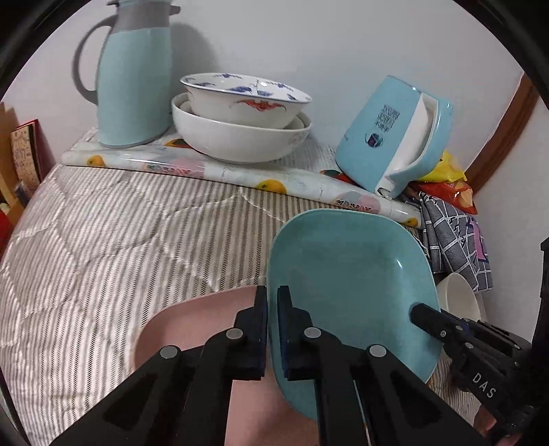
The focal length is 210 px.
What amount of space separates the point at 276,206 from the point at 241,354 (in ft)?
0.652

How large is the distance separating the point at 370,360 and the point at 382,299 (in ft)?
0.376

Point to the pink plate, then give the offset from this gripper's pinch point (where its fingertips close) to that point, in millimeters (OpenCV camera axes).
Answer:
[192, 329], offset (-59, 34, 9)

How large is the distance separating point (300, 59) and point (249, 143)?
218mm

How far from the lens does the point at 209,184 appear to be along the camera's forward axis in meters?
0.241

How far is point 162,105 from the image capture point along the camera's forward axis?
0.235 metres

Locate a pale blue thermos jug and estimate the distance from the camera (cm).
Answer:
(134,82), 17.1 cm

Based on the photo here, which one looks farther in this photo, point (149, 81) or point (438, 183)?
point (438, 183)

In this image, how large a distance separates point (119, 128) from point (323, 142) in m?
0.371

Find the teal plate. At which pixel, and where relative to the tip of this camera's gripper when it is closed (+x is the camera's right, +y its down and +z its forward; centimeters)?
(350,285), offset (6.4, 0.3, 3.0)

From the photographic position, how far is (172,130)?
287 mm

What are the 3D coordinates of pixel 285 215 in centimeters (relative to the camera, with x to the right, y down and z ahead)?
(1.6, -2.6, 24.6)

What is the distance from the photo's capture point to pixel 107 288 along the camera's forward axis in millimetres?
143

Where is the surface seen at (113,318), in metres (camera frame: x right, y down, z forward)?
(-0.134, 0.068, 0.132)

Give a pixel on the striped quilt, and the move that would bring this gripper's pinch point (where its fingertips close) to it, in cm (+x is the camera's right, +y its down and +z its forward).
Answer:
(103,233), offset (-17.4, -3.9, 3.7)

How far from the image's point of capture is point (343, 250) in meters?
0.175

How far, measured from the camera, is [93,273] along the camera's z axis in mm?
144

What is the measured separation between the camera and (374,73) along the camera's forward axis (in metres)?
0.259

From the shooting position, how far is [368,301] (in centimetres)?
15.5

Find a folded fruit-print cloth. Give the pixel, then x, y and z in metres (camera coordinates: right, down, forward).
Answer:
(240, 175), at (-0.037, -0.073, 0.237)

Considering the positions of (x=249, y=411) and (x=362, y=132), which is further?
(x=362, y=132)

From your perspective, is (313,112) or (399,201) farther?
(313,112)
